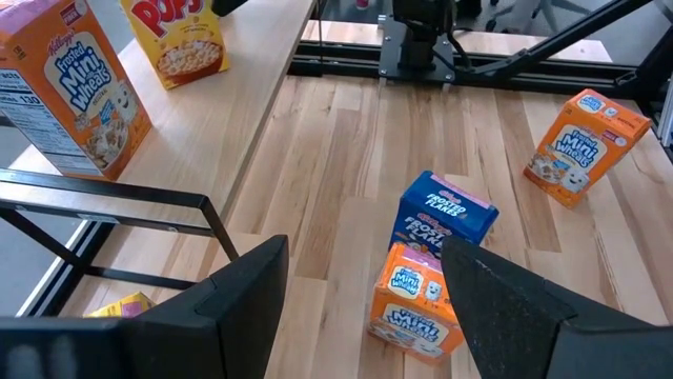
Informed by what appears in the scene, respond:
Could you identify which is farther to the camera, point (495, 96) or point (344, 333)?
point (495, 96)

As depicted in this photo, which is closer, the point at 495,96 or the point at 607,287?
the point at 607,287

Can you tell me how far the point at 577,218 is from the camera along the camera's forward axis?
0.42 meters

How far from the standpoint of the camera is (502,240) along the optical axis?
0.41 m

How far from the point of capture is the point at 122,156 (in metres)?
0.28

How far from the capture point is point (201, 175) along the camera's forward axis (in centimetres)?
28.0

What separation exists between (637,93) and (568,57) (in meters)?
0.13

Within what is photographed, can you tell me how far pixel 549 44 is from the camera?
512 millimetres

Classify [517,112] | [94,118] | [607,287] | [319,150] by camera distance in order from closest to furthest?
1. [94,118]
2. [607,287]
3. [319,150]
4. [517,112]

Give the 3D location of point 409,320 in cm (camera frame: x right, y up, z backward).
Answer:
(5.6, -10.0, -26.7)

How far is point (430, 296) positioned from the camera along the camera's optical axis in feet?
0.79

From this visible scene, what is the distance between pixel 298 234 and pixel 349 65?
0.33 metres

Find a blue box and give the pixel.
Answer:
(447,215)

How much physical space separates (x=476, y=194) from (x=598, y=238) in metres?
0.15

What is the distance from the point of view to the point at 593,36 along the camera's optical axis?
2.213 feet

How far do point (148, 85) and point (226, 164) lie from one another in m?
0.15

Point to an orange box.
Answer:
[417,305]

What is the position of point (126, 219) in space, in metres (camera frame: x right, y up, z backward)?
(-0.161, -0.020, -0.257)

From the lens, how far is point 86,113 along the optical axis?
239 mm
